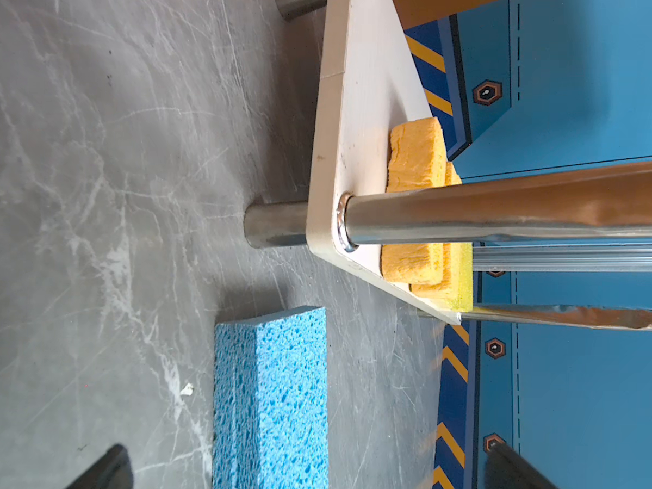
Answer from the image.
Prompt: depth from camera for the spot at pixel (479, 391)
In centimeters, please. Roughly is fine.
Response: Estimated at 82 centimeters.

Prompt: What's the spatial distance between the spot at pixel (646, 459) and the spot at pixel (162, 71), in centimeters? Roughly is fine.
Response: Somewhere around 94 centimeters.

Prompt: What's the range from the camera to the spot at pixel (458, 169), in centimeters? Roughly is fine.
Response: I'd say 76 centimeters.

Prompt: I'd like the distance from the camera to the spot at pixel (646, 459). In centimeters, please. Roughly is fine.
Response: 68 centimeters or so.

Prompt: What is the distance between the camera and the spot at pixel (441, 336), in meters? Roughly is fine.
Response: Depth: 0.83 meters.

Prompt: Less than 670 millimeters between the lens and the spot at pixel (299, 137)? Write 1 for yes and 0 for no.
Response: 1

